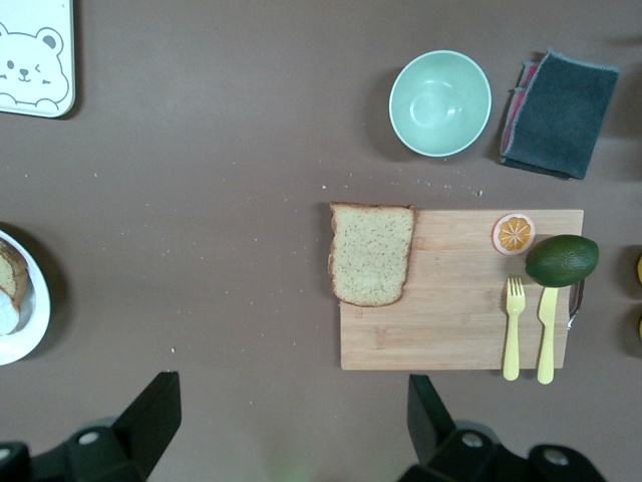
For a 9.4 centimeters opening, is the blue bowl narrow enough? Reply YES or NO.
NO
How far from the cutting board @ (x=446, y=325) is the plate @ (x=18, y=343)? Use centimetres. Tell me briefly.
It's about 63.4 centimeters.
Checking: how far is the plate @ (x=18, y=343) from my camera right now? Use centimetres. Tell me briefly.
It's about 57.3 centimeters away.
